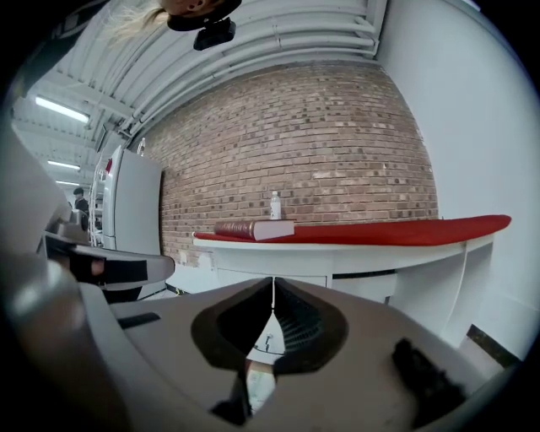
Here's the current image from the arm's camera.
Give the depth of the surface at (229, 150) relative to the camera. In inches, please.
39.8 in.
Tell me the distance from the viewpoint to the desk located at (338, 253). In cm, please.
27.7 cm.
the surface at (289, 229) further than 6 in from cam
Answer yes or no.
Yes.
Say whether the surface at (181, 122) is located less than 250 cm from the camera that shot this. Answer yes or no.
Yes.
